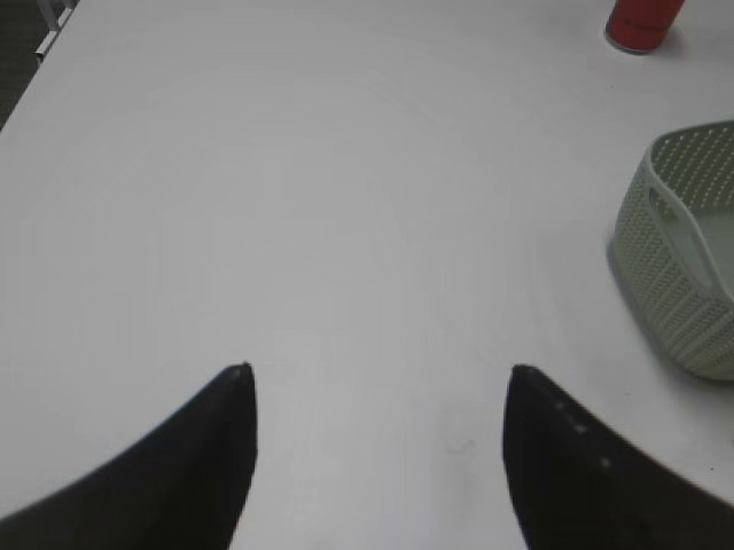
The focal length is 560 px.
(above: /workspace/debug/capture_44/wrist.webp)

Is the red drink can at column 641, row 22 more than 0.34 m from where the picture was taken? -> Yes
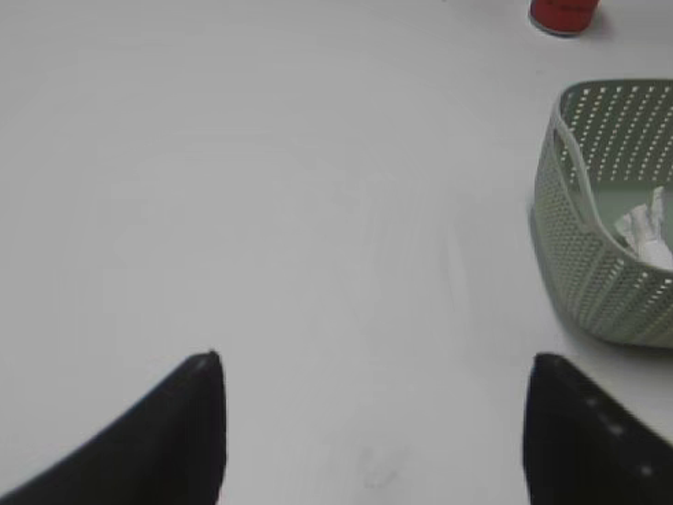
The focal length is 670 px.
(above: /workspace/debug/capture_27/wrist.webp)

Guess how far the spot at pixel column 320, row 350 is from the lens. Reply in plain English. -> The scene depth at the spot at pixel column 320, row 350 is 0.38 m.
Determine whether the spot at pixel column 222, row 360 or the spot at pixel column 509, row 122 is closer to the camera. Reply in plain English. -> Depth-wise, of the spot at pixel column 222, row 360 and the spot at pixel column 509, row 122, the nearer is the spot at pixel column 222, row 360.
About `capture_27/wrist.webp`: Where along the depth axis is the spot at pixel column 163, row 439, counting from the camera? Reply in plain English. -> The z-distance from the camera to the spot at pixel column 163, row 439 is 0.09 m.
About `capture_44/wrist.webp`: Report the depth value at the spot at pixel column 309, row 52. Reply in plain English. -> Seen from the camera, the spot at pixel column 309, row 52 lies at a depth of 0.53 m.
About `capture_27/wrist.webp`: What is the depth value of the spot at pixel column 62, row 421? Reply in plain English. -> The distance between the lens and the spot at pixel column 62, row 421 is 0.35 m.
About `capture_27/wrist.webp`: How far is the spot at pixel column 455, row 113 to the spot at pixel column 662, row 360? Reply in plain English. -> The spot at pixel column 455, row 113 and the spot at pixel column 662, row 360 are 0.23 m apart.
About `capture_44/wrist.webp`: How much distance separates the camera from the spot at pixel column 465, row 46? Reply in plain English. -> The image puts the spot at pixel column 465, row 46 at a depth of 0.53 m.
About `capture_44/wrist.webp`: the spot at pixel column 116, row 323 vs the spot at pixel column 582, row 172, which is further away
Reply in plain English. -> Of the spot at pixel column 116, row 323 and the spot at pixel column 582, row 172, the camera is farther from the spot at pixel column 582, row 172.
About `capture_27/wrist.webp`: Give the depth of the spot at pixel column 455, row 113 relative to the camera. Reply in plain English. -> The distance from the camera to the spot at pixel column 455, row 113 is 0.50 m.
